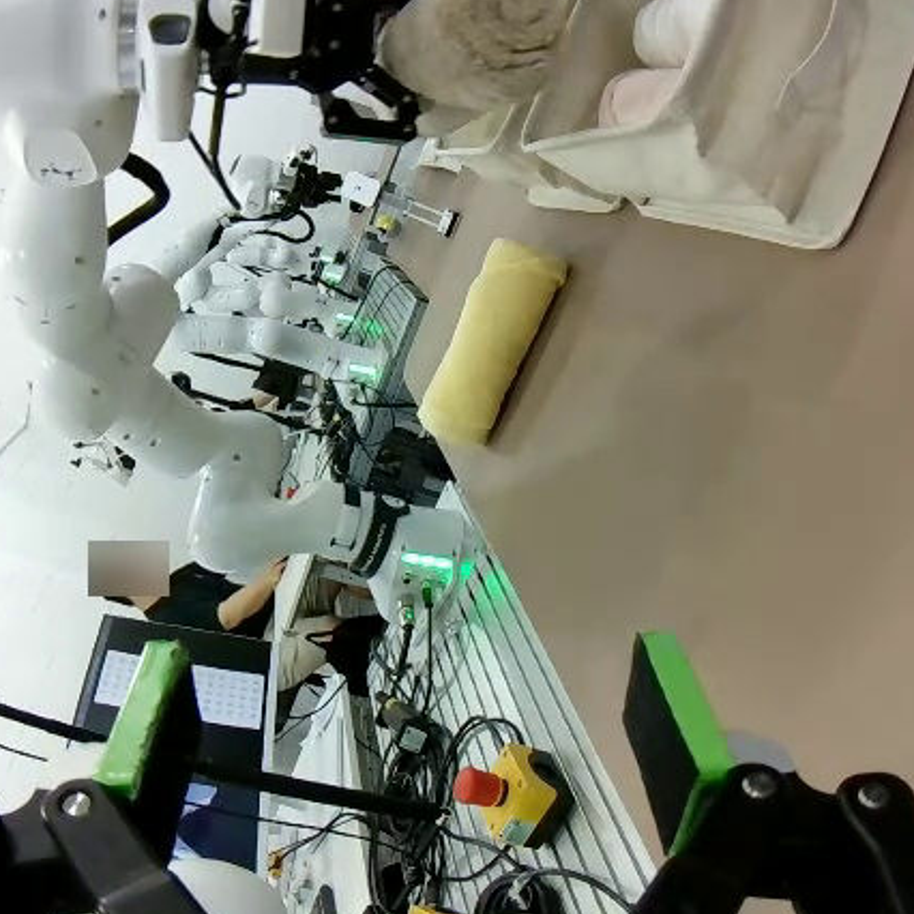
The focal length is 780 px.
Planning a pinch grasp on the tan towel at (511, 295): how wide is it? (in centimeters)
7.2 cm, roughly.
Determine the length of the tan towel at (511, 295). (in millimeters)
Probably 207 mm.
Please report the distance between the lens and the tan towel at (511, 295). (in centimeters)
About 72.9 cm from the camera.
